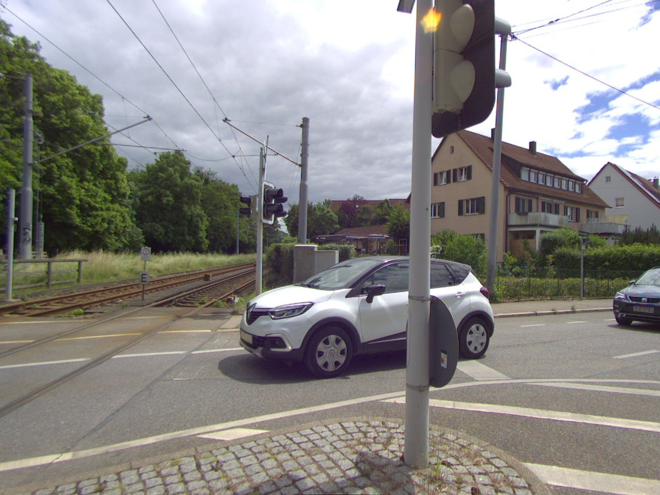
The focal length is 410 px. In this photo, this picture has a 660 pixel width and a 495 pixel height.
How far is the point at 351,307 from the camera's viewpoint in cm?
547

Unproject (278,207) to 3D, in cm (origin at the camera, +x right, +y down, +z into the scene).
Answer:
(-137, -103, 1088)

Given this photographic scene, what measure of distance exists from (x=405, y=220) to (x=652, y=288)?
10.7m

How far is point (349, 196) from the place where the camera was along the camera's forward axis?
6330 centimetres

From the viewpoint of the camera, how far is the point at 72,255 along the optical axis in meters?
17.9

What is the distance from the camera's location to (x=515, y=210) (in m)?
30.5

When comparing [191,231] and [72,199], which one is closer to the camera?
[72,199]

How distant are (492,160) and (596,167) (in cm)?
4421

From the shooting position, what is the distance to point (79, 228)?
32.3 metres

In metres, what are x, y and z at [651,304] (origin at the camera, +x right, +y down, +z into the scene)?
(8.12, 1.39, 10.01)

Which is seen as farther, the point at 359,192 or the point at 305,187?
the point at 359,192

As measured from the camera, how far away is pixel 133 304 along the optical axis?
9611 millimetres

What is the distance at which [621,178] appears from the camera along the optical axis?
1854 inches

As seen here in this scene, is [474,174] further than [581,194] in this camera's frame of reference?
No

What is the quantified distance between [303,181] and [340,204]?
44.6 m

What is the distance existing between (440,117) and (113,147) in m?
39.4

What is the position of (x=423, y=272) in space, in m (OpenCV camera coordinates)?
(0.62, 0.16, 2.68)

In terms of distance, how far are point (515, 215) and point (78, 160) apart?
34.4 meters

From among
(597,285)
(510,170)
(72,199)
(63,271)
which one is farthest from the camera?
(510,170)

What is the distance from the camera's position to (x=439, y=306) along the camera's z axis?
605 cm

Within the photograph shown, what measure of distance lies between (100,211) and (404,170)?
36171 millimetres

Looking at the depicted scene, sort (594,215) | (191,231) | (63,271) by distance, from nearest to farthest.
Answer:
1. (63,271)
2. (594,215)
3. (191,231)

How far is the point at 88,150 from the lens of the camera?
3316 cm
